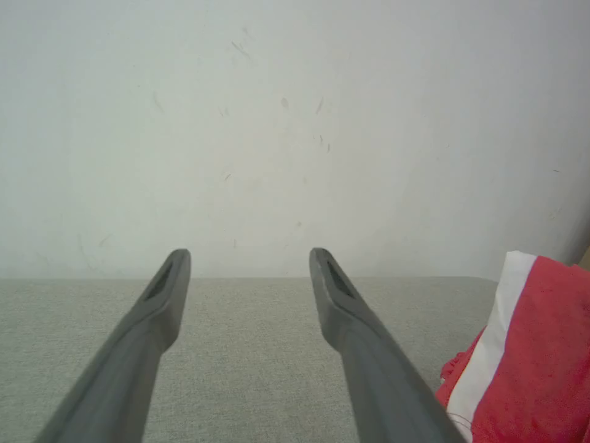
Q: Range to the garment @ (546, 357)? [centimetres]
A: 21.5
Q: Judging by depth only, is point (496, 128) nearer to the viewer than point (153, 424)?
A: No.
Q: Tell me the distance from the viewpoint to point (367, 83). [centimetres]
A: 54.4
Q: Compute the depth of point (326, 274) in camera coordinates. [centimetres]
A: 9.2
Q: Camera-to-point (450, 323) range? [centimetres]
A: 40.9
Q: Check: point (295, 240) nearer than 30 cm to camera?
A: No.
